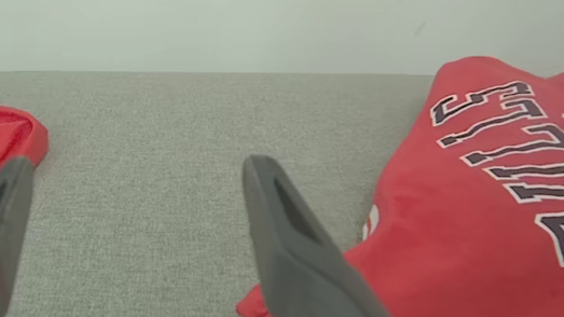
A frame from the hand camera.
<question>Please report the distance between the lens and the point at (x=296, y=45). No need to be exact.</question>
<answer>68 cm.</answer>
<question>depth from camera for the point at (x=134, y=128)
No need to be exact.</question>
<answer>37 cm.</answer>
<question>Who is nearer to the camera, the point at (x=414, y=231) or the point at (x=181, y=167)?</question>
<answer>The point at (x=414, y=231).</answer>
